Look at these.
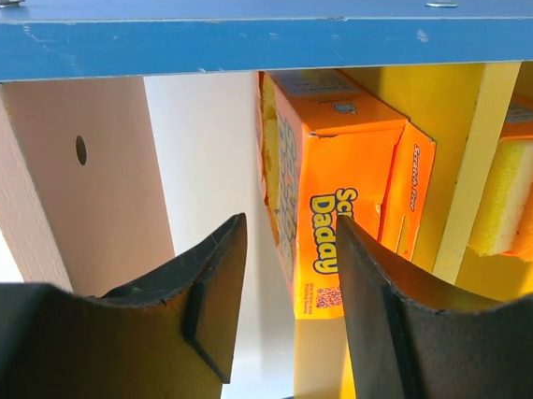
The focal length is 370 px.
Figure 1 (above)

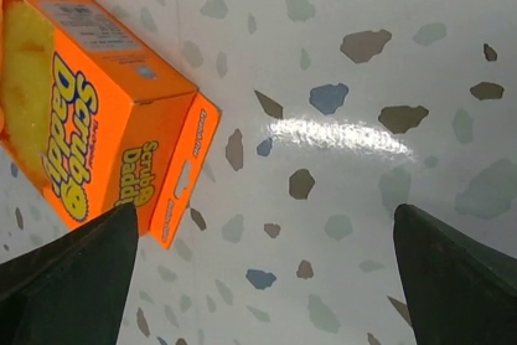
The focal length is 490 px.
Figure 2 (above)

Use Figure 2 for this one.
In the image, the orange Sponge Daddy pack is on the left.
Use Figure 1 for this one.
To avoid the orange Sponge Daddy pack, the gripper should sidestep left.
